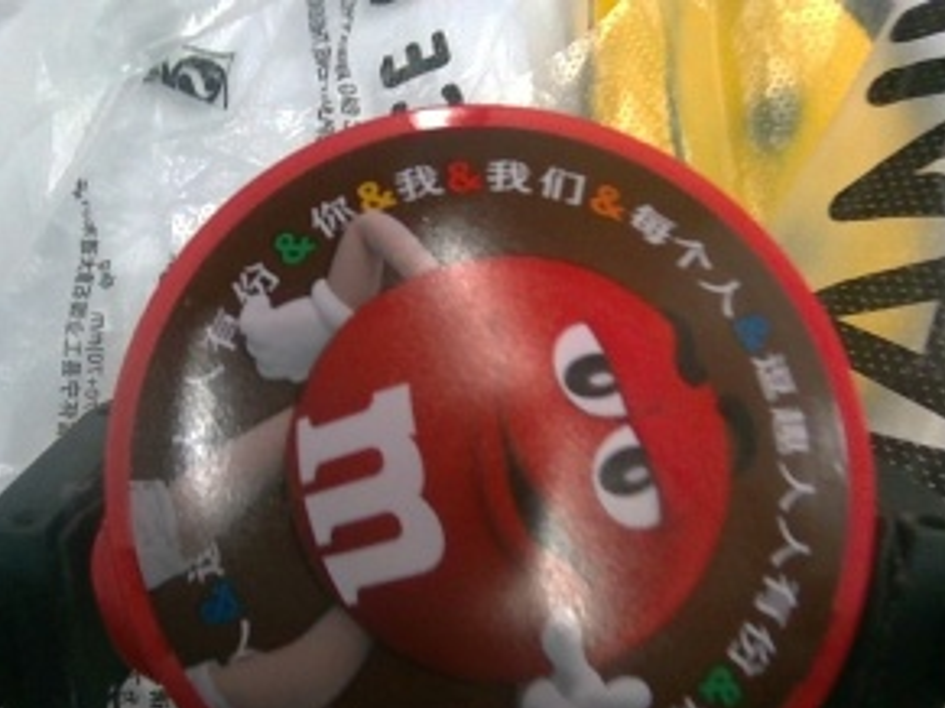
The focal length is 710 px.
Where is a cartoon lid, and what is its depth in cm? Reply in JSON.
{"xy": [485, 540], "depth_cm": 5.2}
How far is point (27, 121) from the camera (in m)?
0.109
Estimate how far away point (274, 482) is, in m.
0.052
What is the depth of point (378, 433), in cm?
5.3
